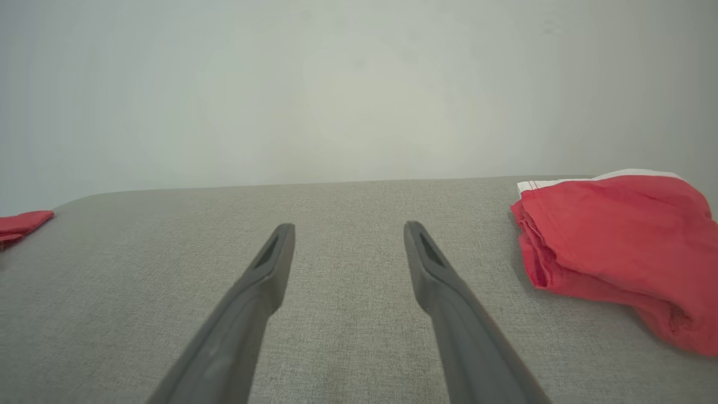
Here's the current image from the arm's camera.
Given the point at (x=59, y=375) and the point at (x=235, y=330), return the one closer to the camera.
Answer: The point at (x=235, y=330).
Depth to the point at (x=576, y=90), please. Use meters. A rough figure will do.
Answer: 0.49 m.
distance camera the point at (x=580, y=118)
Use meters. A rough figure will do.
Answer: 0.51 m.
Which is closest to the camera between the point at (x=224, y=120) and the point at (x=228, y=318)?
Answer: The point at (x=228, y=318).
